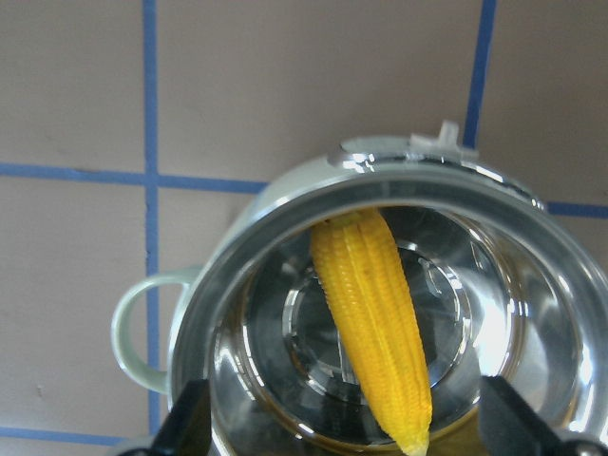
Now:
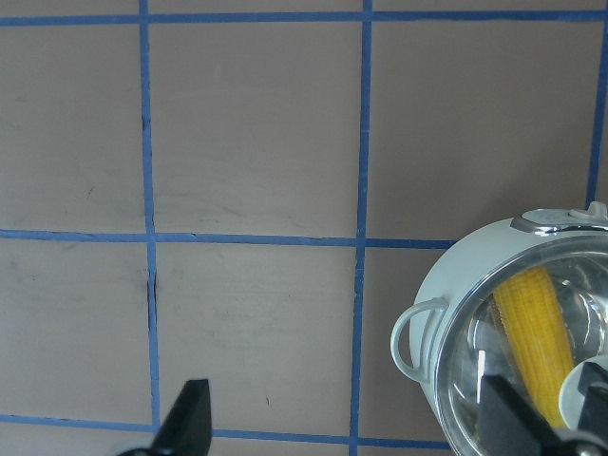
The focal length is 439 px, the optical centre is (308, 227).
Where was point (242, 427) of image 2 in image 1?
out of view
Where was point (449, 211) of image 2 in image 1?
[275, 140]
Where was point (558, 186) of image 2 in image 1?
[429, 110]
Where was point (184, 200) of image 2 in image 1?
out of view
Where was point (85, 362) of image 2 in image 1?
out of view
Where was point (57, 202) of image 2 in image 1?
out of view
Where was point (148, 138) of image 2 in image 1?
out of view
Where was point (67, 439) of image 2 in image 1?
out of view
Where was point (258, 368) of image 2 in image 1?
[21, 348]
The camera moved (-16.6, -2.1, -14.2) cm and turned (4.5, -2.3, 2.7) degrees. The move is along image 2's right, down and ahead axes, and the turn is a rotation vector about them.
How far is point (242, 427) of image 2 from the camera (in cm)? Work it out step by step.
Match in image 1: out of view, so can't triangulate
Depth ≈ 52.7 cm
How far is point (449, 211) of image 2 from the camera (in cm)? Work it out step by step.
Match in image 1: (275, 140)
Lens distortion: small
With the camera's turn undone = (275, 140) rotated by (-4.5, 2.3, -2.7) degrees = (290, 177)
Shift in x = 290 − 449 = -159 px
Pixels from centre = 290 − 308 = -18 px
Depth = (focal length × move right − pixels from centre × move ahead) / shift = (439 × (-16.6) − (-18) × (-14.2)) / (-159) = (-7287.4 − 255.6) / (-159) = -7543 / (-159) = 47.4 cm
